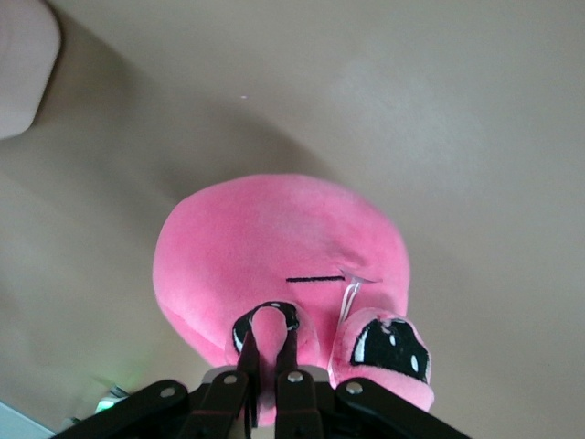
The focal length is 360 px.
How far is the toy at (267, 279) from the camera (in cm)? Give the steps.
Physical size: about 17.2 cm
Opposite edges: (153, 264), (407, 298)
Size in pixels = sqrt((407 - 153)^2 + (298 - 264)^2) = 256 px
Depth = focal length * physical size / size in pixels = 360 * 17.2 / 256 = 24.2 cm
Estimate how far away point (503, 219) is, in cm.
48.0
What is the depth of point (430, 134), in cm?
45.5
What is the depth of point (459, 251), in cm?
50.1
